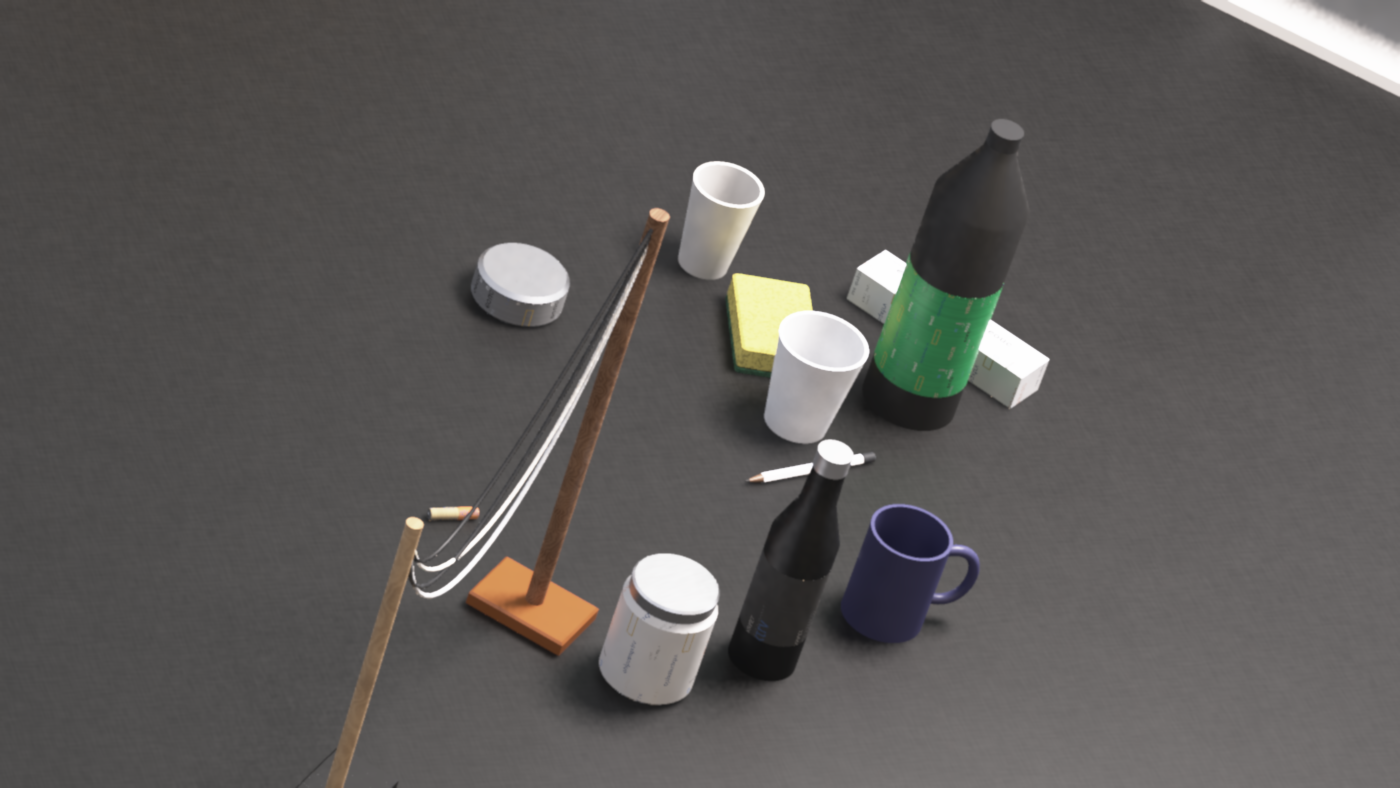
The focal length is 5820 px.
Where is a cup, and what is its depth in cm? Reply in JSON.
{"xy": [717, 218], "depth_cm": 529.5}
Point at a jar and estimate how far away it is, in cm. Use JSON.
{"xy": [660, 629], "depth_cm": 480.2}
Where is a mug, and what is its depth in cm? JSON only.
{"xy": [902, 573], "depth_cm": 495.8}
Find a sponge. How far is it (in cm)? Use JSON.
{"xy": [760, 319], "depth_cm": 527.0}
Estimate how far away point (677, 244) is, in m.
5.378
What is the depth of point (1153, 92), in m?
5.790
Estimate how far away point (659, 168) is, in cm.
546.5
